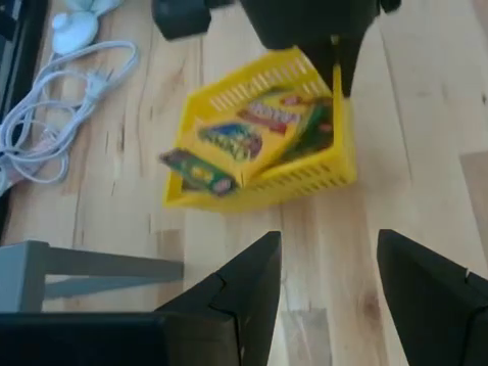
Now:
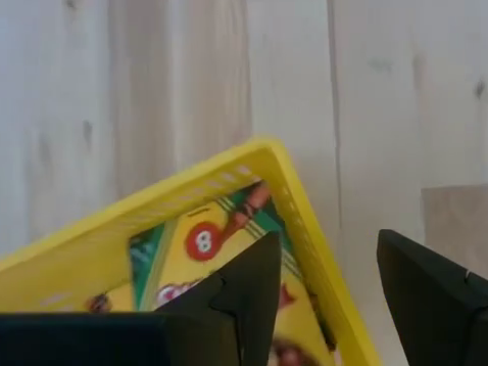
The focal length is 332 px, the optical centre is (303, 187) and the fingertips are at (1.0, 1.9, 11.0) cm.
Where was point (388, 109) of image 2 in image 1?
[431, 115]
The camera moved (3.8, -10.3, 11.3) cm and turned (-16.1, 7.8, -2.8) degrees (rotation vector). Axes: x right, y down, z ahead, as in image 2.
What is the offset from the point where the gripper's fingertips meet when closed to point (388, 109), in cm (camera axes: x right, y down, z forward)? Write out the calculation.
In image 1: (431, 115)
Lens distortion: small
With the camera's turn undone = (431, 115) rotated by (16.1, -7.8, 2.8) degrees = (397, 20)
Disparity in y = 20 - 109 = -89 px
Pixels from centre = 20 - 187 = -167 px
Depth = (focal length * move down - pixels from centre * move ahead) / disparity = (332 * (-10.3) - (-167) * 11.3) / (-89) = (-3419.6 - (-1887.1)) / (-89) = -1532.5 / (-89) = 17.2 cm
Right of the camera = (x - centre x) * depth / focal length = (388 - 303) * 17.2 / 332 = 4.4 cm
Down from the camera = (y - centre y) * depth / focal length = (109 - 187) * 17.2 / 332 = -4.0 cm
From the fingertips = (right, down, depth) - fingertips = (4.4, -4.0, 17.2) - (1.0, 1.9, 11.0) = (3.4, -5.9, 6.2) cm
Would the fingertips close on that exact spot? no
